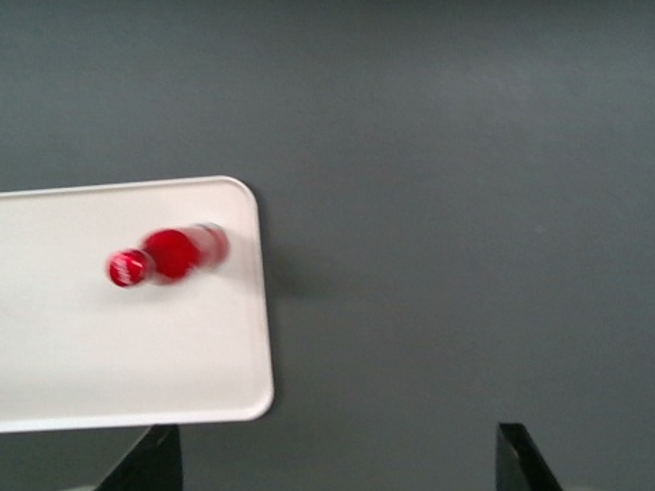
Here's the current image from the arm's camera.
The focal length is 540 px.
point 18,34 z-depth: 599 mm
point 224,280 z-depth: 599 mm
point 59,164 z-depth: 607 mm
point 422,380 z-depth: 589 mm
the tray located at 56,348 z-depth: 623 mm
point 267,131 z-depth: 583 mm
